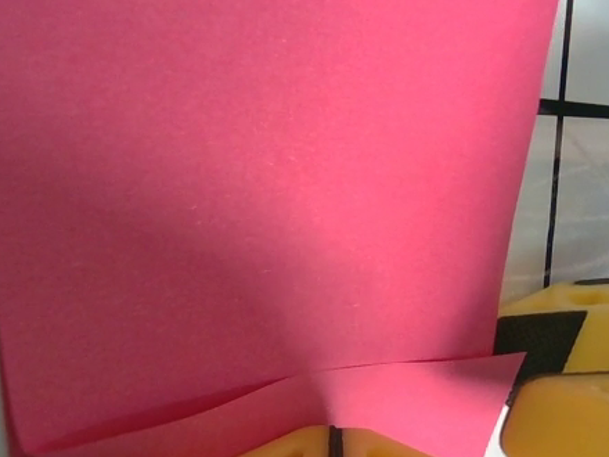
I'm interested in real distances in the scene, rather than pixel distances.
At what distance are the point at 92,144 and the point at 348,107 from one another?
0.040m

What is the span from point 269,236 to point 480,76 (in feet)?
0.185

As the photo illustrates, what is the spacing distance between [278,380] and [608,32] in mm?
144

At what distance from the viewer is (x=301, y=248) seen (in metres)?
0.084

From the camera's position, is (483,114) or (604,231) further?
(604,231)

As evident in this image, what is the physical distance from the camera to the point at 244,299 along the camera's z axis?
3.10 inches

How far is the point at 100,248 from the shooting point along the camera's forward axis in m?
0.064

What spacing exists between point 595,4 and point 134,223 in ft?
0.473

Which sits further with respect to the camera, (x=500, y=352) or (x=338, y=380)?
(x=500, y=352)

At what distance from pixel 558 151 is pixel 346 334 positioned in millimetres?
90

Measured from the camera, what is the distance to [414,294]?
0.103 m

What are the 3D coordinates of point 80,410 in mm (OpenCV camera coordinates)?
(-27, 22, 65)

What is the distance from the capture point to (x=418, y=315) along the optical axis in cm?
10.5

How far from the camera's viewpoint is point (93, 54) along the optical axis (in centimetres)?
6.1

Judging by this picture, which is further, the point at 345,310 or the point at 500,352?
the point at 500,352

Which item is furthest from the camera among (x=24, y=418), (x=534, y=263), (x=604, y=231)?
(x=604, y=231)

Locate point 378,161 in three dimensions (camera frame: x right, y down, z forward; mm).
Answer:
(13, -11, 92)

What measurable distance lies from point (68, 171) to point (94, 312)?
0.017 meters

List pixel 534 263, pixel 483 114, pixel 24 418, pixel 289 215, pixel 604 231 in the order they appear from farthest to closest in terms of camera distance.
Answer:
1. pixel 604 231
2. pixel 534 263
3. pixel 483 114
4. pixel 289 215
5. pixel 24 418

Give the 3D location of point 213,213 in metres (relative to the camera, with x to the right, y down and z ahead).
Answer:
(-0.012, -0.002, 0.074)

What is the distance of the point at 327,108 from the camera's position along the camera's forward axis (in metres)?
0.084

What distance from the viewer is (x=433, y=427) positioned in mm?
112

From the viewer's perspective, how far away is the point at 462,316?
0.370ft
